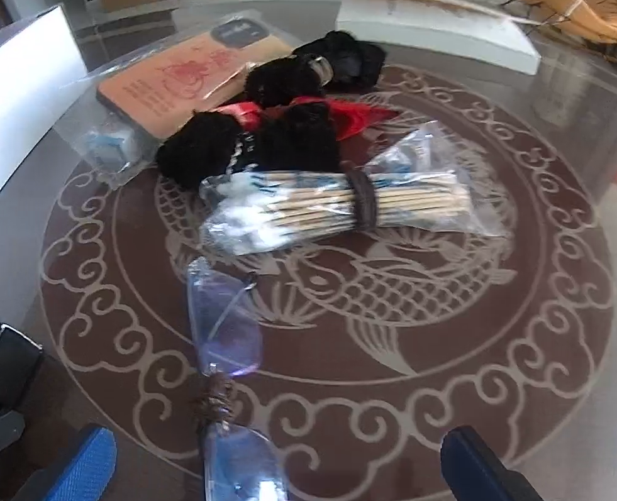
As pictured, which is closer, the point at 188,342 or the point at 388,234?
the point at 188,342

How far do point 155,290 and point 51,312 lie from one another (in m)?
0.065

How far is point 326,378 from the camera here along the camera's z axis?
153 mm

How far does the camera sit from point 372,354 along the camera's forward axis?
0.521ft

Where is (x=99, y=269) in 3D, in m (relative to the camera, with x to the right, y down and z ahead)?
(-0.114, 0.007, 0.192)

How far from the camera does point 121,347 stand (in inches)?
6.43

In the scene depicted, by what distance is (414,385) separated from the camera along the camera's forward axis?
150 mm

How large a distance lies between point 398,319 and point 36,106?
0.342 meters

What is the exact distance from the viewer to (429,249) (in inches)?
7.55

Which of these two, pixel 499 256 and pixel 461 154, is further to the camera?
pixel 461 154

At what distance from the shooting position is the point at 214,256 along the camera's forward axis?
19.2cm

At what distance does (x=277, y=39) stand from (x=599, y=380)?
0.330 meters

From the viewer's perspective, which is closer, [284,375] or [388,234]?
[284,375]

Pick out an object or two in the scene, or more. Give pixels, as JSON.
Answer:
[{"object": "glasses", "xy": [244, 497]}]

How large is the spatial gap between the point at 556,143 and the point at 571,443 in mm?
224

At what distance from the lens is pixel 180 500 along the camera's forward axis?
4.85 inches

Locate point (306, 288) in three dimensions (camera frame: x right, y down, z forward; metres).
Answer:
(-0.001, 0.018, 0.179)

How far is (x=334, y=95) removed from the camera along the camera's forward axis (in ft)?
0.913
